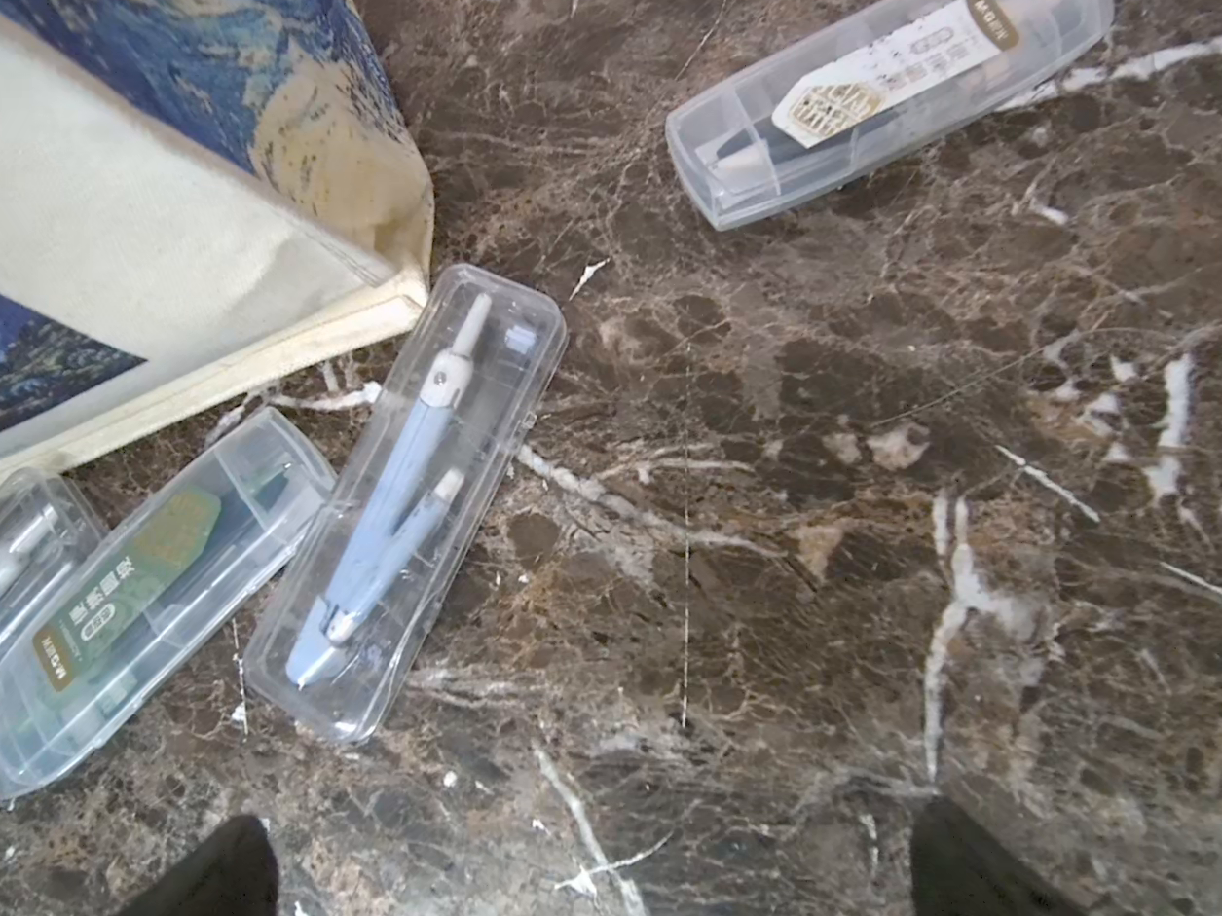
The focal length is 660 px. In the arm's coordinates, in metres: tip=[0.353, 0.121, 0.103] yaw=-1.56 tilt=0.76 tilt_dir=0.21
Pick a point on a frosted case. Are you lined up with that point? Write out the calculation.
Frosted case: at (212, 534)
Spot straight below the gripper: (653, 763)
Error right in the picture ≈ -0.136 m
Error up in the picture ≈ 0.061 m
Picture right, in the arm's axes = (cos(yaw), sin(yaw)) = (cos(-1.56), sin(-1.56)) = (0.011, -1.000)
Picture up, in the arm's axes = (-sin(yaw), cos(yaw)) = (1.000, 0.011)
Move = error right · picture right + error up · picture up = -0.136 · (0.011, -1.000) + 0.061 · (1.000, 0.011) = (0.060, 0.137) m
Target = tip + move = (0.353, 0.121) + (0.060, 0.137) = (0.413, 0.258) m
Length of the move = √(0.060² + 0.137²) = 0.150 m
Lined up (within 0.02 m)? 0.150 ≥ 0.02, so no
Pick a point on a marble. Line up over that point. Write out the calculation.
Marble: at (1017, 486)
Spot straight below the gripper: (653, 763)
Error right in the picture ≈ 0.103 m
Error up in the picture ≈ 0.070 m
Picture right, in the arm's axes = (cos(yaw), sin(yaw)) = (cos(-1.56), sin(-1.56)) = (0.011, -1.000)
Picture up, in the arm's axes = (-sin(yaw), cos(yaw)) = (1.000, 0.011)
Move = error right · picture right + error up · picture up = 0.103 · (0.011, -1.000) + 0.070 · (1.000, 0.011) = (0.071, -0.102) m
Target = tip + move = (0.353, 0.121) + (0.071, -0.102) = (0.424, 0.019) m
Length of the move = √(0.071² + (-0.102)²) = 0.124 m
Lined up before the move (within 0.02 m)? 0.124 ≥ 0.02, so no
